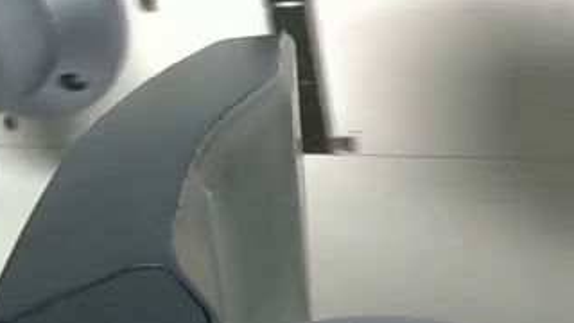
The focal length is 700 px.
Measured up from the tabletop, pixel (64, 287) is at 8.1 in.
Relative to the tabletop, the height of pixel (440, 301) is 0.0 in.
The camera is 10.0 in above the tabletop.
